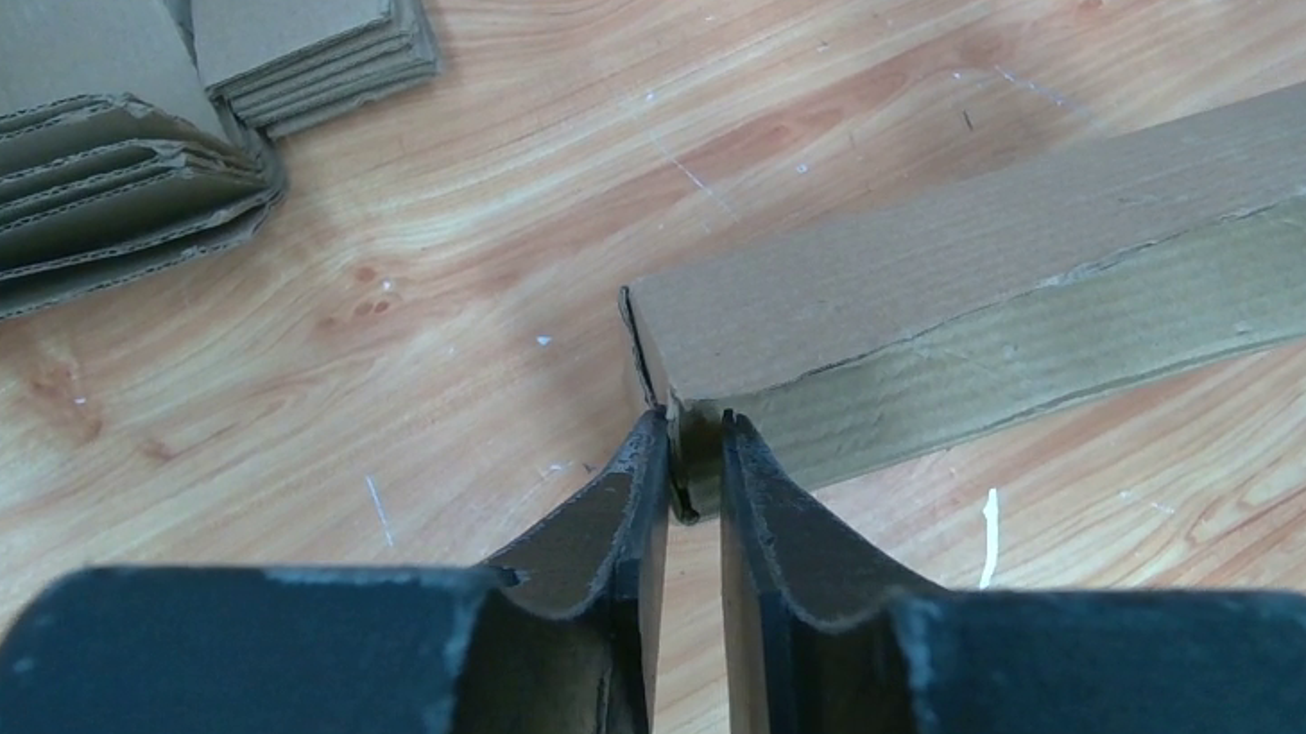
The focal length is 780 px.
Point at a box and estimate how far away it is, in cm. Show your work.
Location: (982, 339)
Edge pixels: (1022, 164), (1093, 397)
Apparent span = sqrt((1093 - 1022)^2 + (397 - 164)^2) = 244 px
True span ≈ 5.5 cm
Distance = focal length * true span / apparent span = 780 * 5.5 / 244 = 17.6 cm
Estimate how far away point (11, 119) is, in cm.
15.7
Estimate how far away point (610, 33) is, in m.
0.261
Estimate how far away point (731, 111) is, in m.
0.264
